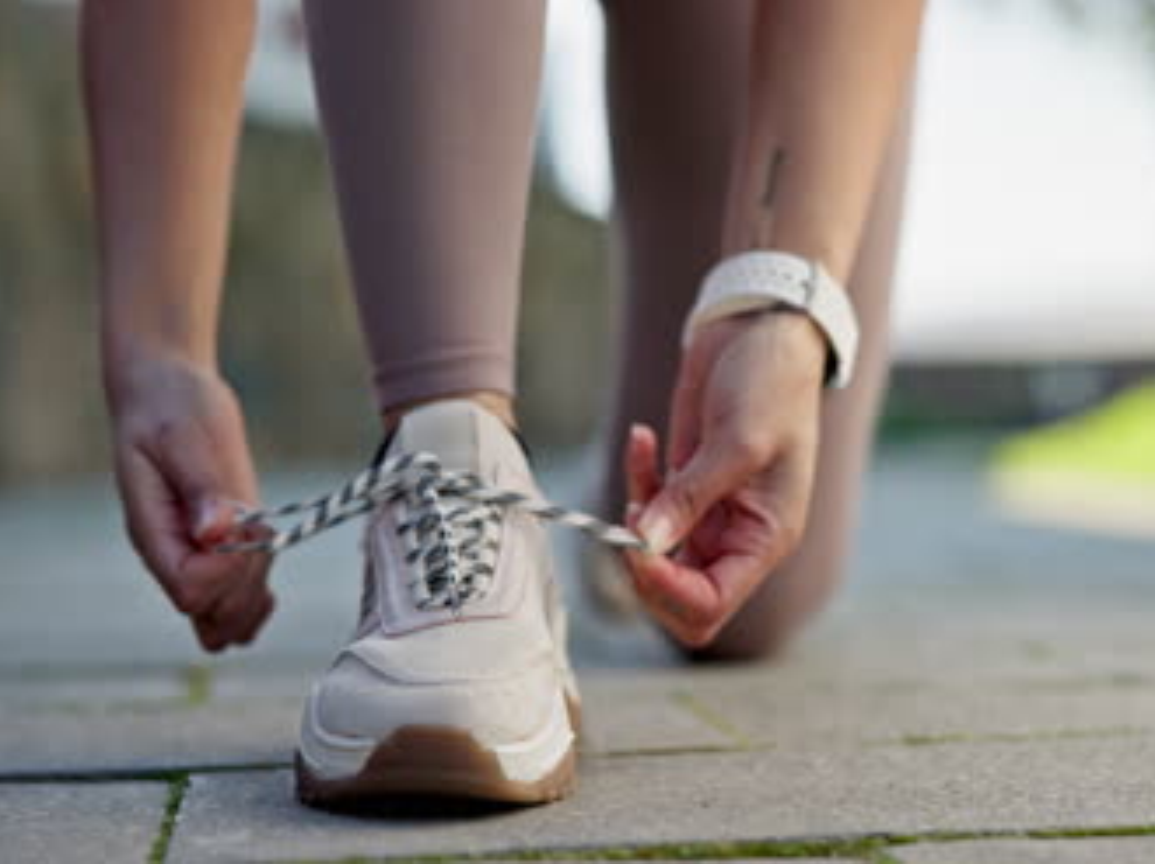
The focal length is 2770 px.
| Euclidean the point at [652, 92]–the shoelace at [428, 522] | 498 millimetres. |
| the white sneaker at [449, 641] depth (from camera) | 1051 millimetres. |
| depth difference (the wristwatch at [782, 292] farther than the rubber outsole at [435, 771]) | 158 millimetres. |
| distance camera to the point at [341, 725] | 1028 millimetres. |
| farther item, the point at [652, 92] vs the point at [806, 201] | The point at [652, 92]. |
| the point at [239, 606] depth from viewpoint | 1203 millimetres. |
